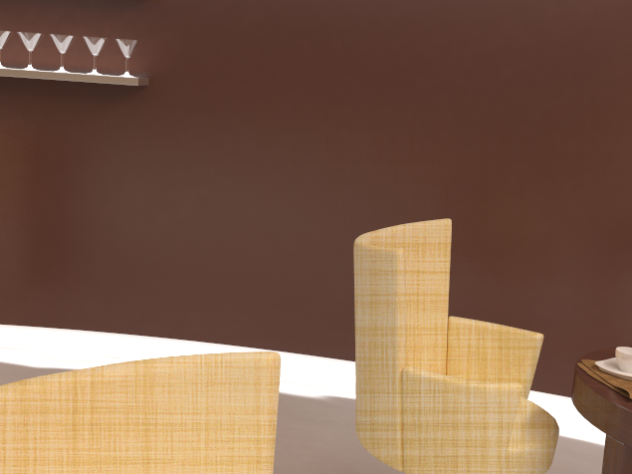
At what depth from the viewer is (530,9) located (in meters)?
3.97

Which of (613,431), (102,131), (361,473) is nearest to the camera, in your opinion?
(613,431)

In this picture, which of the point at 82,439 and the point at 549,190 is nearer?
the point at 82,439

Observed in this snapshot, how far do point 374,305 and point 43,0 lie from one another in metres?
2.56

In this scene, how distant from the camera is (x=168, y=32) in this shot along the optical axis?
13.9 ft

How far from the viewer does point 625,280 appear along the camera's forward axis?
4032 millimetres

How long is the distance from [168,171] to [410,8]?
1.39 meters

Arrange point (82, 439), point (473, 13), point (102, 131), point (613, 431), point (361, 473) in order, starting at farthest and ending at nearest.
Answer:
point (102, 131) > point (473, 13) > point (361, 473) > point (613, 431) > point (82, 439)

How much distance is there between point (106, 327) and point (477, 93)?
7.10 feet

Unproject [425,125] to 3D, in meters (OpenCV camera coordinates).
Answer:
(0.51, -0.52, 4.15)

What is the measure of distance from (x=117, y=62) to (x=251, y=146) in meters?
0.77

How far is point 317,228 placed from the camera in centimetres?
432

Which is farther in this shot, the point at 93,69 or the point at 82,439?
the point at 93,69

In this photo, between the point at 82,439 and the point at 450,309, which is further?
the point at 450,309

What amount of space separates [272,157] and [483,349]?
161cm

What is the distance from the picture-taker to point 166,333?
449cm

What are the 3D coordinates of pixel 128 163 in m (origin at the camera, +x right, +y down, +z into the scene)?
(-0.93, -0.36, 4.34)

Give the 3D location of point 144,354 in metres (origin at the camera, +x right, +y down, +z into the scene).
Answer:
(-0.89, 0.61, 4.53)

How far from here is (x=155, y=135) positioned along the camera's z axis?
4314 mm

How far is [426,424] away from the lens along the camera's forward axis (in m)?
2.54

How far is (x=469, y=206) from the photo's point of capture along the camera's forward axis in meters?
4.17

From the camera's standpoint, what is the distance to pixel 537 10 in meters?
3.97

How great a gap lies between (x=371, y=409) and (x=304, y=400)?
56.6 inches
